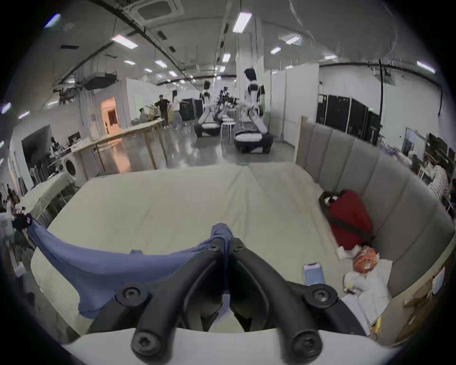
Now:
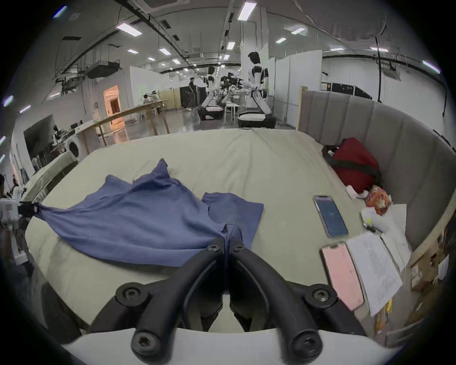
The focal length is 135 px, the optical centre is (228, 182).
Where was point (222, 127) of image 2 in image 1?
[219, 146]
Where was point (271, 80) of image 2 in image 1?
[267, 95]
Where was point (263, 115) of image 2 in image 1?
[260, 135]
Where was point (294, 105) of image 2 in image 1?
[291, 121]
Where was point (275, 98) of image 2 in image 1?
[272, 114]
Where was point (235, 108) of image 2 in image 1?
[231, 126]
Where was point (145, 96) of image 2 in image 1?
[141, 110]
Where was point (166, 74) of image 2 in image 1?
[163, 86]
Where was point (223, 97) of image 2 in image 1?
[219, 112]
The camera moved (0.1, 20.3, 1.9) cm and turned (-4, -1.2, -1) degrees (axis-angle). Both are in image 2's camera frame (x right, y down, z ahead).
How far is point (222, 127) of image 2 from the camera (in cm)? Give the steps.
Same point in image 1: (219, 146)
Lens distortion: small
Corrected for the turn = (219, 146) rotated by (4, 1.2, 1) degrees = (222, 136)
Disparity in y = 136 − 127 = 9 px, too small to triangulate
Estimated depth ≈ 277.8 cm
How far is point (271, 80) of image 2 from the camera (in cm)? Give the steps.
Same point in image 1: (267, 95)
Lens distortion: too large to triangulate
Estimated depth ≈ 304.5 cm
